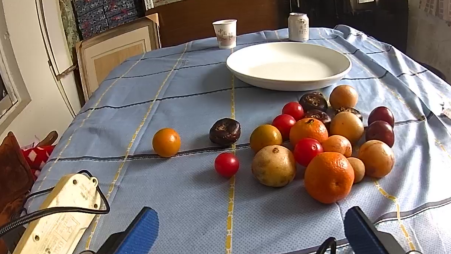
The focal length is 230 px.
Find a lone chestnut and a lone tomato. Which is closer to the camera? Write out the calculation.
Lone chestnut: at (224, 132), depth ≈ 28.6 cm
Lone tomato: at (226, 164), depth ≈ 24.0 cm
Depths: 24.0 < 28.6
Closer: lone tomato
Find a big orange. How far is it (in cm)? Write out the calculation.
Pixel: (329, 177)
Opposite edges: (329, 151), (329, 204)
Apparent size = 204 − 151 = 53 px
Real size ≈ 4.7 cm
Distance = focal length × real size / apparent size = 230 × 4.7 / 53 = 20.4 cm
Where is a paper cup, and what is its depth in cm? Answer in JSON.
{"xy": [224, 34], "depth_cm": 61.4}
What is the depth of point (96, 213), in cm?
19.8
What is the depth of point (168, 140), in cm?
27.1
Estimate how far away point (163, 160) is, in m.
0.283
